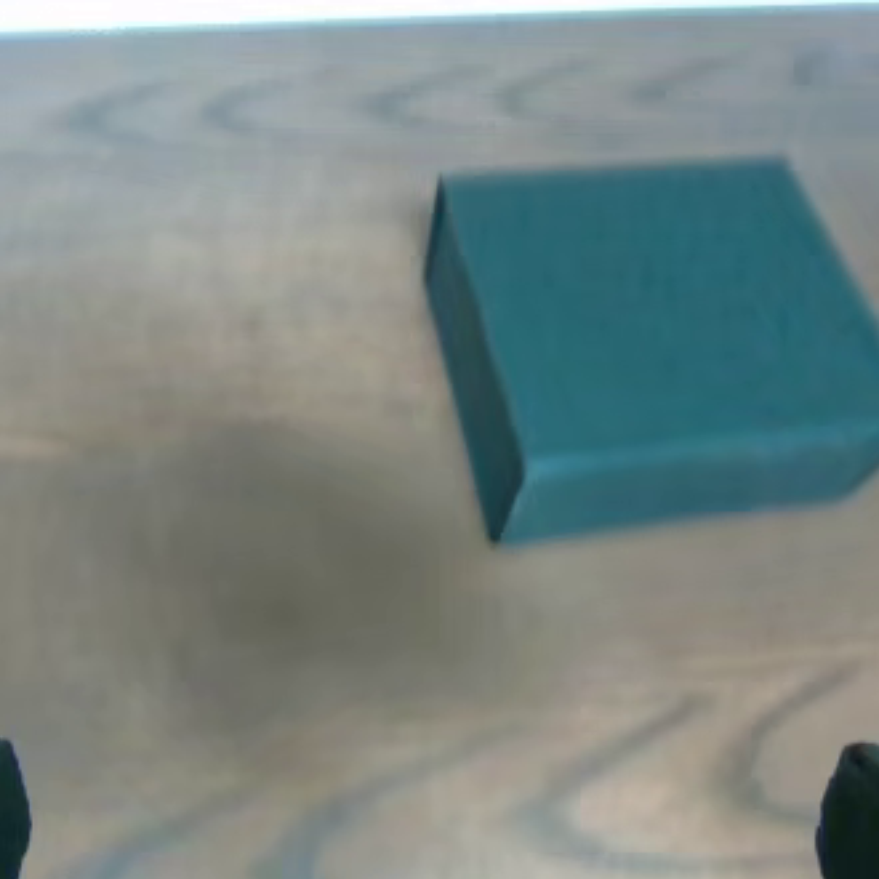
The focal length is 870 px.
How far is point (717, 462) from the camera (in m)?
0.40
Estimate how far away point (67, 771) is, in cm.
36.9
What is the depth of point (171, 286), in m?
0.50
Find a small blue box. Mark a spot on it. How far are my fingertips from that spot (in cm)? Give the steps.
Where the fingertips would meet: at (409, 787), depth: about 9.5 cm
Small blue box: at (685, 384), depth: about 39.8 cm
Forward = object depth - fingertip depth = 39.8 - 9.5 = 30.3 cm
Right of the fingertips: about 12.4 cm
Down from the fingertips: about -7.8 cm
Straight-line distance = sqrt(forward^2 + right^2 + down^2) = sqrt(30.3^2 + 12.4^2 + (-7.8)^2) = 33.7 cm
